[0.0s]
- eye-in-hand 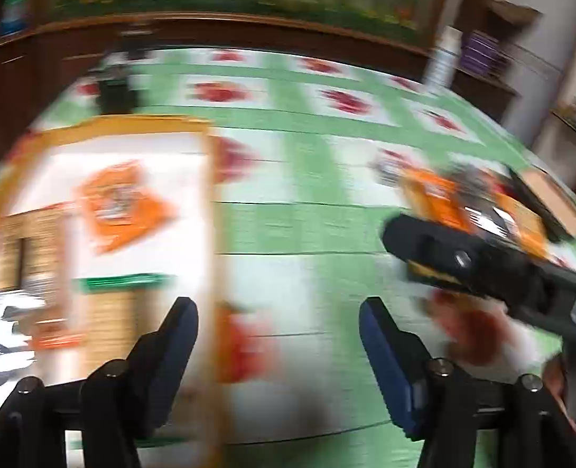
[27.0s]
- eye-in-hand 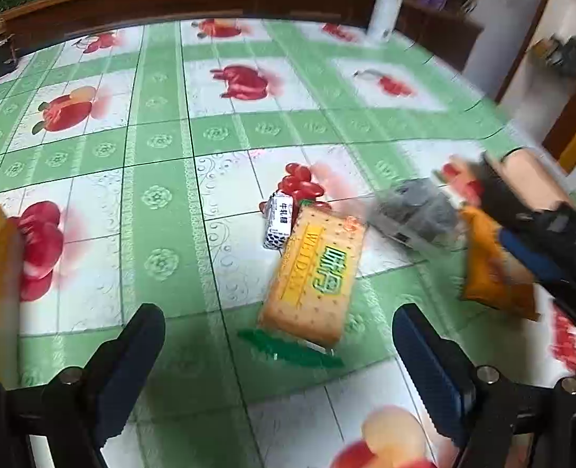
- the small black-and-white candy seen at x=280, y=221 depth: 209 millimetres.
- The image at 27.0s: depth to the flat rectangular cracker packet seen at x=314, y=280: 190 millimetres.
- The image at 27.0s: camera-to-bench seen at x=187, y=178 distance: 246 millimetres.
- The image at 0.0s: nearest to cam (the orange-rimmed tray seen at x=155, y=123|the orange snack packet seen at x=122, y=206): The orange snack packet.
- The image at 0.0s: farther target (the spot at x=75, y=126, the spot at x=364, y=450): The spot at x=75, y=126.
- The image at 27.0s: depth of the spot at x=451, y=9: 1142 millimetres.
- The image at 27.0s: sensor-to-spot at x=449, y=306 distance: 215 millimetres.
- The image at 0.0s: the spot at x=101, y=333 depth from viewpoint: 159 millimetres.
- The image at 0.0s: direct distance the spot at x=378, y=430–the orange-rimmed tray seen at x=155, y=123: 316 millimetres.
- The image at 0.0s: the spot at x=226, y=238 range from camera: 253 millimetres.
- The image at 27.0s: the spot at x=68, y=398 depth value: 59 millimetres.
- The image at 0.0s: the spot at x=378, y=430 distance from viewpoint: 166 millimetres.
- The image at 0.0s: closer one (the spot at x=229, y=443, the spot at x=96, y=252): The spot at x=229, y=443.
